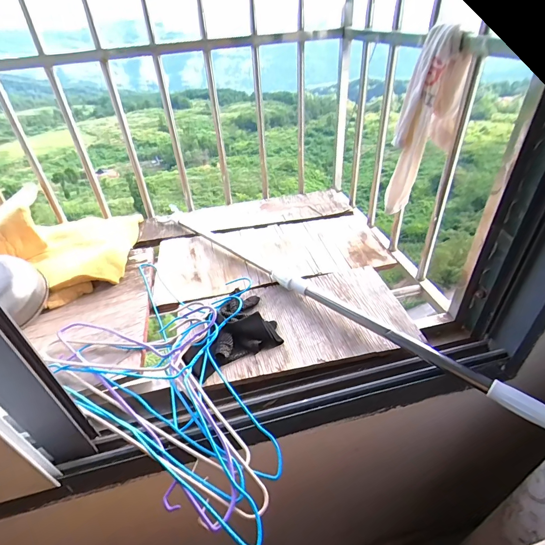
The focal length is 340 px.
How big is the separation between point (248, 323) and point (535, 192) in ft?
1.437

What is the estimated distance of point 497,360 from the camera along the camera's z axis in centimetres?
51.9

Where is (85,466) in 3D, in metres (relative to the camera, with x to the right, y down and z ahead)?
(-0.237, 0.246, 0.429)

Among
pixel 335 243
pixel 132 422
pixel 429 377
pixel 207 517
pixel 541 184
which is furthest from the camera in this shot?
pixel 335 243

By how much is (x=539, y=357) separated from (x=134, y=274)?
76.3cm

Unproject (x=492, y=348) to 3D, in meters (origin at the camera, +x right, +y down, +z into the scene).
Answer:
(0.359, 0.124, 0.554)

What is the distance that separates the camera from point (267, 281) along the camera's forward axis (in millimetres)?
690

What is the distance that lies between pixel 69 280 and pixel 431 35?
2.492 ft

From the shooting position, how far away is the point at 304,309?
631 mm

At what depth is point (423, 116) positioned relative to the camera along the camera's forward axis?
1.758 ft

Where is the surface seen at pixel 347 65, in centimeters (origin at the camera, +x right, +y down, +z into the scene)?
(18.7, -51.4, 84.2)

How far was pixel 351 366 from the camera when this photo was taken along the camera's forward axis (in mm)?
548

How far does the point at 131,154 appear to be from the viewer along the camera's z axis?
0.844 m

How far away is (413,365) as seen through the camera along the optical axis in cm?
51.6

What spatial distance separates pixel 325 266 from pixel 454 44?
1.381ft

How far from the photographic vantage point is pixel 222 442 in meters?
0.417

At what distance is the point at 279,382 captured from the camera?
54.6 centimetres

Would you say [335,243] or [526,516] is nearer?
[526,516]

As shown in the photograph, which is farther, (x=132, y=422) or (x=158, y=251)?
(x=158, y=251)

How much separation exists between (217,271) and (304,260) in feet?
0.631

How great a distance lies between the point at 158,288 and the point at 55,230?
383mm

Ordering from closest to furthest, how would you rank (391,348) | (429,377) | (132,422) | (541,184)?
(541,184)
(132,422)
(429,377)
(391,348)

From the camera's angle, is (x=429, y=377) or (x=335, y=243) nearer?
(x=429, y=377)
